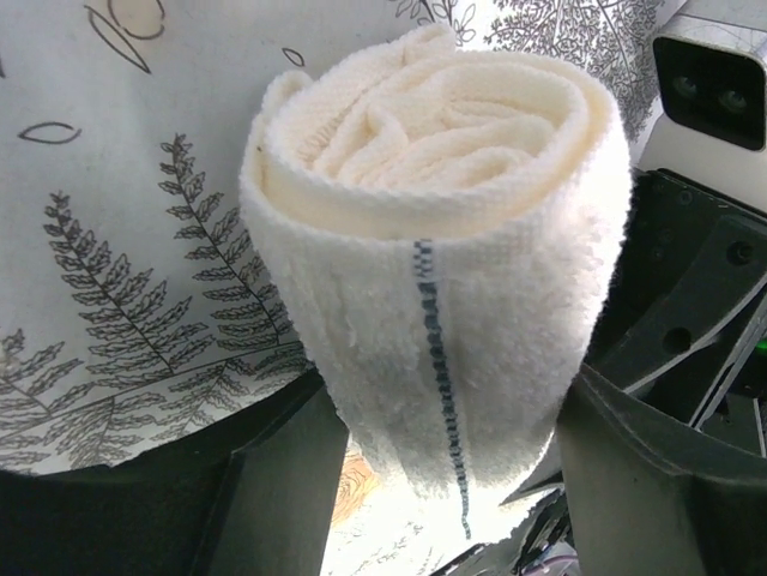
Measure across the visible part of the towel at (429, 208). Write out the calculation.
Physical span ≈ 8.2 cm
Opposite edges: (357, 445), (477, 52)
Span in the image = √((477 - 357)² + (445 - 52)²) = 411 px
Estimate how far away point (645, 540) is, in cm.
7.1
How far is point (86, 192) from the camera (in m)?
0.080
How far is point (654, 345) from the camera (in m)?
0.170
